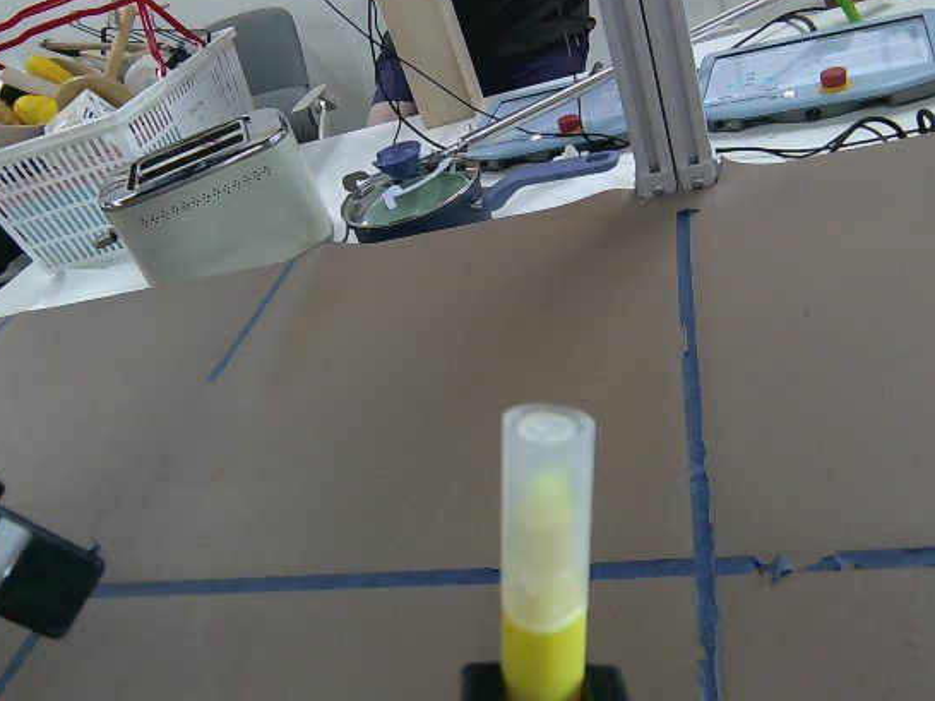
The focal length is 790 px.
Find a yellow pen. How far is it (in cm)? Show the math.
Pixel: (548, 439)
Edges: (501, 551), (589, 555)
Size in pixels = √((589 − 501)² + (555 − 551)²) = 88 px
Physical size ≈ 1.5 cm
Depth = focal length × physical size / size in pixels = 790 × 1.5 / 88 = 13.5 cm
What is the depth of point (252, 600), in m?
0.45
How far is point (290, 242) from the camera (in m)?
1.01
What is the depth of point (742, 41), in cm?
115.8
